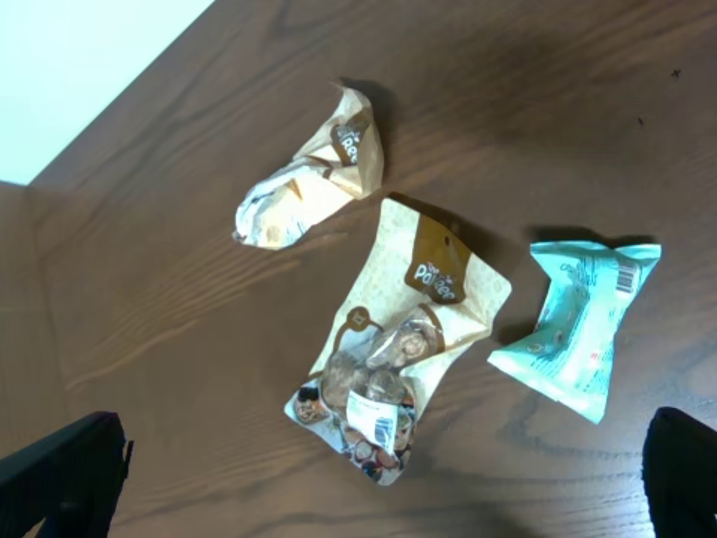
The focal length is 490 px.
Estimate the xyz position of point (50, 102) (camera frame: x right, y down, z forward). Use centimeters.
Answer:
(-41.3, -22.3, 63.9)

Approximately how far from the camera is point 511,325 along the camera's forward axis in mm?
389

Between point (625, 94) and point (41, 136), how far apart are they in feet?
2.421

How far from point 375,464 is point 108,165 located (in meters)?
0.546

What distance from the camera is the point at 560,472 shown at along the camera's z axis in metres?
0.366

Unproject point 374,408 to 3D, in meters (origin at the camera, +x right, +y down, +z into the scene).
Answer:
(0.012, 0.112, 0.388)

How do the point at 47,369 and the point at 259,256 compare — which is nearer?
the point at 259,256

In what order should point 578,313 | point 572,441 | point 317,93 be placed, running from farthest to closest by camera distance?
point 317,93, point 572,441, point 578,313

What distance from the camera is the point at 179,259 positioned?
58.4 centimetres

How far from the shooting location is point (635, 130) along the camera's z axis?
1.164 feet

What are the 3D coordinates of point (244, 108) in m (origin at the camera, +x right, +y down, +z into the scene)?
(-0.129, -0.181, 0.546)

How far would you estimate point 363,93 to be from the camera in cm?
47.1

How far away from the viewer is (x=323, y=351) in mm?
473

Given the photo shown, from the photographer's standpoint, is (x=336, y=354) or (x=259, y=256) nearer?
(x=336, y=354)

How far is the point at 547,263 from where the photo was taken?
0.350m

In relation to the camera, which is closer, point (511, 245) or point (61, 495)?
point (61, 495)

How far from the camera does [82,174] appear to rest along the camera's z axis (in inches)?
27.38

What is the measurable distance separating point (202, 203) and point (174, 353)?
0.182 meters

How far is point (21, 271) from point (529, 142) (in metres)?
0.728

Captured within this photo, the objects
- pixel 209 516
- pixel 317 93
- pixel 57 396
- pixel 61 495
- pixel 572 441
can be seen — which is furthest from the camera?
pixel 57 396

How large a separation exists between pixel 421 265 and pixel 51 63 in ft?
1.719

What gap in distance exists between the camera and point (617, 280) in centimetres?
31.9

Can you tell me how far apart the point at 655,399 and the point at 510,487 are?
0.419 ft
